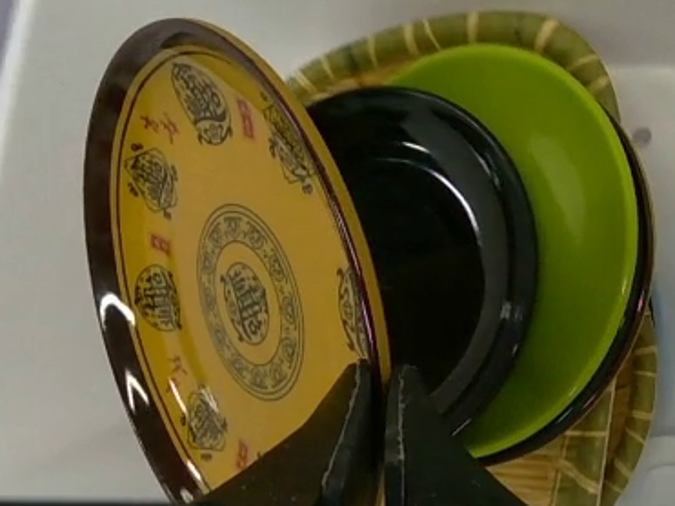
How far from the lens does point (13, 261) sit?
31.5 cm

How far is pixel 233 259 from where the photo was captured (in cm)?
19.7

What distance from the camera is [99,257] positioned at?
23.6cm

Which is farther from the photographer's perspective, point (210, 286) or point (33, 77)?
point (33, 77)

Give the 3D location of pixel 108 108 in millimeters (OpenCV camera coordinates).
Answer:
(-65, -41, 216)

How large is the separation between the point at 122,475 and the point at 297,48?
0.231m

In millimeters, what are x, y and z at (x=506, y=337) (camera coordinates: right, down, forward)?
(55, 28, 227)

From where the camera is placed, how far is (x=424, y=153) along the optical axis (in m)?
0.256

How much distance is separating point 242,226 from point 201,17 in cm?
19.4

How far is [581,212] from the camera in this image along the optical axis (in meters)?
0.225

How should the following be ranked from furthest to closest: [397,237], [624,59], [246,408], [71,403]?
1. [71,403]
2. [624,59]
3. [397,237]
4. [246,408]

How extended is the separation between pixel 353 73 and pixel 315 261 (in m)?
0.153

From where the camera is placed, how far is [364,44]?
29.7 centimetres

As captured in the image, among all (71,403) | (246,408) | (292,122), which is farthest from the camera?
(71,403)

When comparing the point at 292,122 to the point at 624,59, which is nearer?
the point at 292,122

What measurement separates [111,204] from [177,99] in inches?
1.91

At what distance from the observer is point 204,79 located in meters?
0.185

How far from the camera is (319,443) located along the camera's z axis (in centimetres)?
10.0

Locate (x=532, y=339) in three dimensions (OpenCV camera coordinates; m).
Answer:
(0.064, 0.028, 0.228)

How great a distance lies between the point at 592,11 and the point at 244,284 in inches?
6.79

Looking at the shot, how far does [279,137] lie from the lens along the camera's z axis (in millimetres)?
169

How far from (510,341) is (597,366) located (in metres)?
0.029

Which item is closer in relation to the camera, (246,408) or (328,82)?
(246,408)
